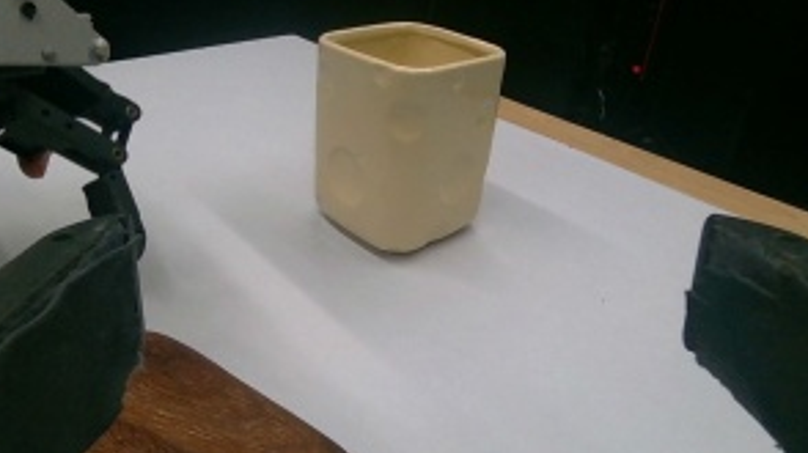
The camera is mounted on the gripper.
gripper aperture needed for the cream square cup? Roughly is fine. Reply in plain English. The true width of the cream square cup is 10 cm.
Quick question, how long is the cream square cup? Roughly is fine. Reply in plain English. The longest side of the cream square cup is approximately 14 cm.
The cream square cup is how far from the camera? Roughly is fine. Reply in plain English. The distance from the camera to the cream square cup comes out to 28 cm.
